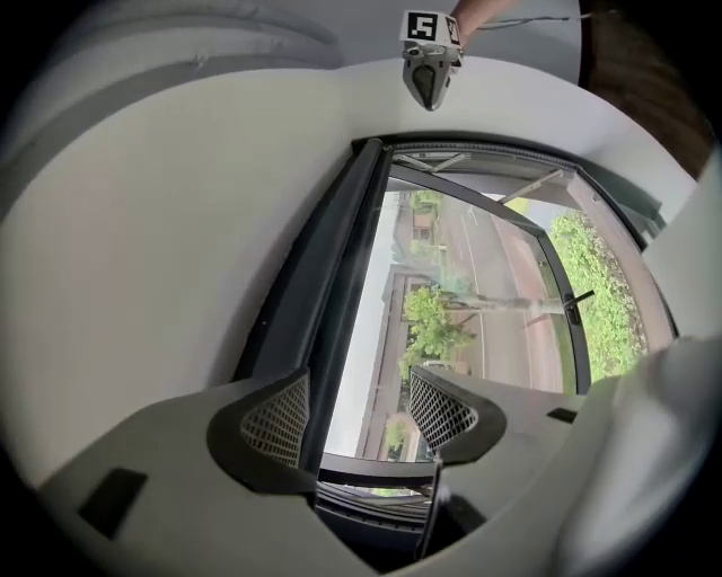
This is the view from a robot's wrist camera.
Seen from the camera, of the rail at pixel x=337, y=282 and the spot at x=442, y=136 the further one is the spot at x=442, y=136.
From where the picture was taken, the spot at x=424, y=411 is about 7.2 cm away.
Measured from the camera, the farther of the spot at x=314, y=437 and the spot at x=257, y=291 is the spot at x=257, y=291.
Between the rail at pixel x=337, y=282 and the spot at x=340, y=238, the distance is 6.5 cm.
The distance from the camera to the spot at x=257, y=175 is 18.6 cm.
